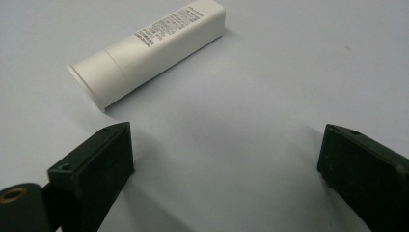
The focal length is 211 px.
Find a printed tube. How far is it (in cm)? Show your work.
Pixel: (149, 49)
Endpoints: (140, 30), (165, 69)
Apparent span = sqrt((165 - 140)^2 + (69 - 30)^2) = 46 px
Real span ≈ 2.3 cm
Depth = focal length * real span / apparent span = 211 * 2.3 / 46 = 10.5 cm
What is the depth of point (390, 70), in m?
0.127
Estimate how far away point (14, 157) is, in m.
0.100
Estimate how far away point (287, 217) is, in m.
0.089
